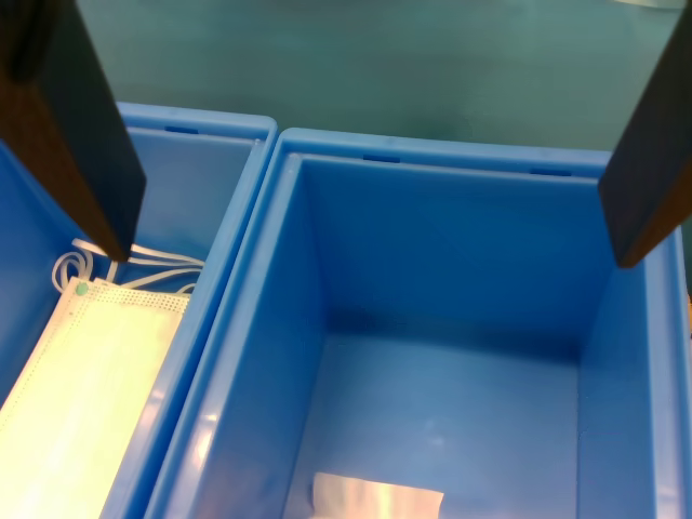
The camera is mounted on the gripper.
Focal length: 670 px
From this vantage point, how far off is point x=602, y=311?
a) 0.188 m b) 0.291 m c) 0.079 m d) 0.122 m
b
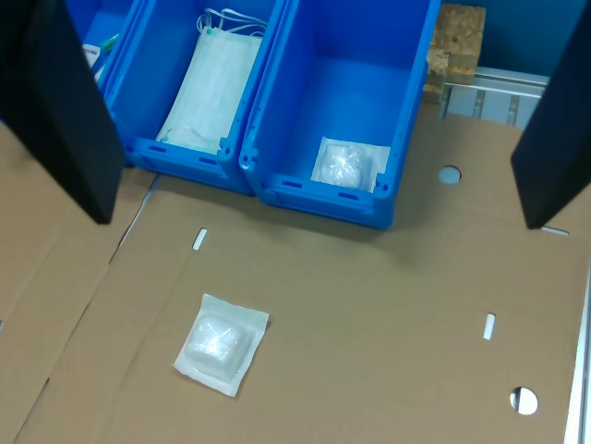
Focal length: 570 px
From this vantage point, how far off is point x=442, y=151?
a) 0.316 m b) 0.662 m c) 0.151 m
b
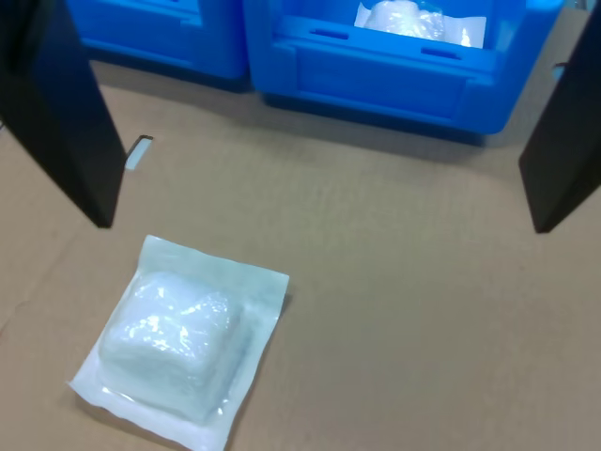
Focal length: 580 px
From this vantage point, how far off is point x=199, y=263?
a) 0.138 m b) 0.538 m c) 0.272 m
c
